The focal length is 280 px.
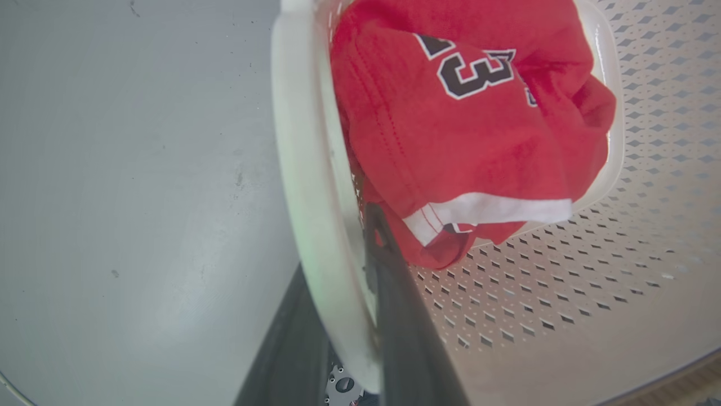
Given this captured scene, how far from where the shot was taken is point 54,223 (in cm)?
21.0
